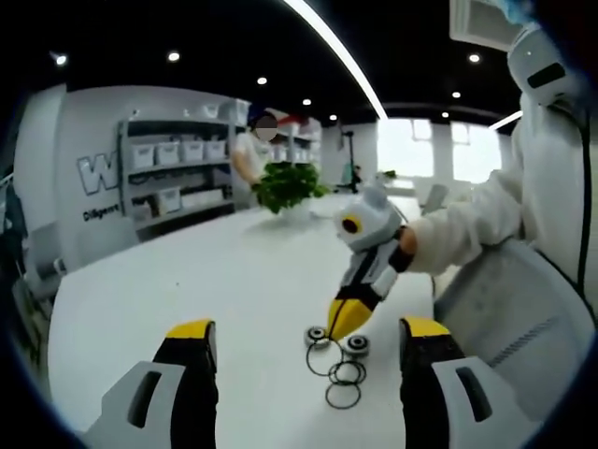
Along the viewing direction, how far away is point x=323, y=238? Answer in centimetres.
Around 76.9 cm
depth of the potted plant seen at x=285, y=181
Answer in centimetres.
Around 86.3 cm
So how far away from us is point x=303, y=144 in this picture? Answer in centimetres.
Around 425.4 cm
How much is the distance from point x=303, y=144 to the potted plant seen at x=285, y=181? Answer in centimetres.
Around 380.6 cm
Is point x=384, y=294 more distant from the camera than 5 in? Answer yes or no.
Yes
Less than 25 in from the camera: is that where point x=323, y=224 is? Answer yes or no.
No
